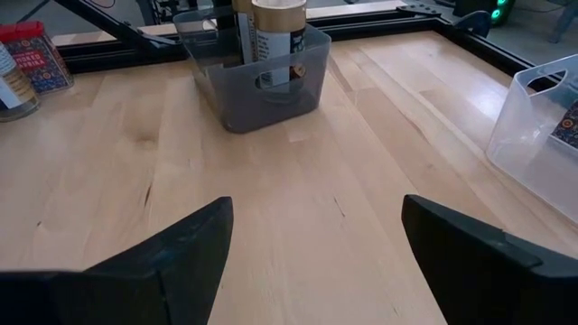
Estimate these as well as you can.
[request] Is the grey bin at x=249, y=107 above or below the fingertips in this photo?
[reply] above
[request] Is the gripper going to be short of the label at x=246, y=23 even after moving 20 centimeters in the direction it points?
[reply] yep
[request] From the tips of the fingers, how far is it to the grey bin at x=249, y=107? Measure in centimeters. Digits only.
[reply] 23
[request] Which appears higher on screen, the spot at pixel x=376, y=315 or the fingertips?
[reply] the fingertips
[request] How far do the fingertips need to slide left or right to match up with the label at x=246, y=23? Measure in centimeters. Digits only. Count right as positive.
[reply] -6
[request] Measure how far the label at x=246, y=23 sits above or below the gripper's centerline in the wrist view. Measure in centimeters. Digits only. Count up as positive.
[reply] 9
